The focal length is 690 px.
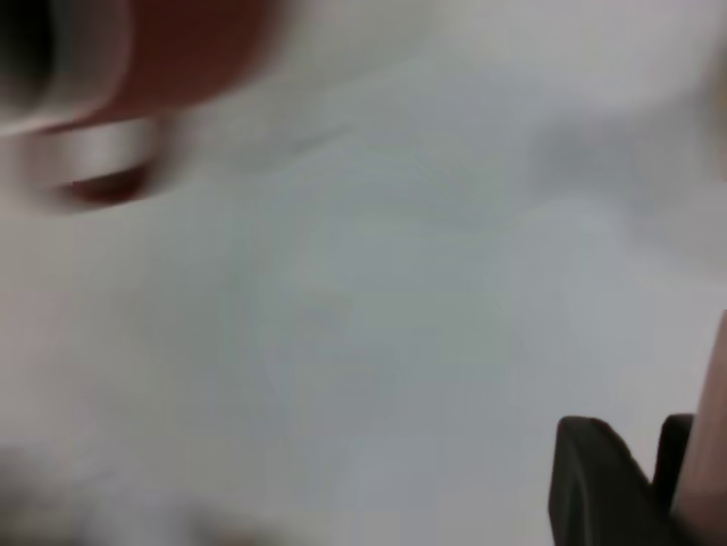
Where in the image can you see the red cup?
(170,57)

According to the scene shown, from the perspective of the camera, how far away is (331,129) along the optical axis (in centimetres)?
25.9

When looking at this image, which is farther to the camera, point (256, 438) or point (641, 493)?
point (256, 438)

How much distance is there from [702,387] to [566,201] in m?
0.085

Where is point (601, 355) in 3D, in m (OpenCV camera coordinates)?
(0.092, 0.029, 0.261)

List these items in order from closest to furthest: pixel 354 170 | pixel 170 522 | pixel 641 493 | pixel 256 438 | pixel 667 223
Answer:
pixel 641 493 < pixel 667 223 < pixel 354 170 < pixel 256 438 < pixel 170 522

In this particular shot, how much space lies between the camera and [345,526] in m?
0.368

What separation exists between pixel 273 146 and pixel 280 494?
201 mm

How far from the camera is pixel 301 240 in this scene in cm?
29.0

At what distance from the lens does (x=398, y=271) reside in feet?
0.914

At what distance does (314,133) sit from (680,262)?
0.451 ft

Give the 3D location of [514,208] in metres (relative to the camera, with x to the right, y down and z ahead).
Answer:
(0.056, -0.025, 0.247)

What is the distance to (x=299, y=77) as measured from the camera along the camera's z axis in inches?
10.00

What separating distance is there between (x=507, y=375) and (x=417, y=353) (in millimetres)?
38

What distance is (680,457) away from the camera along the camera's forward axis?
0.391ft

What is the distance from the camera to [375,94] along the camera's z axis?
0.808 ft

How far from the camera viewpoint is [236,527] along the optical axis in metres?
0.407

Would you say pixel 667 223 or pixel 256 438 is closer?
pixel 667 223

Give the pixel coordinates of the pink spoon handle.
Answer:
[710, 444]
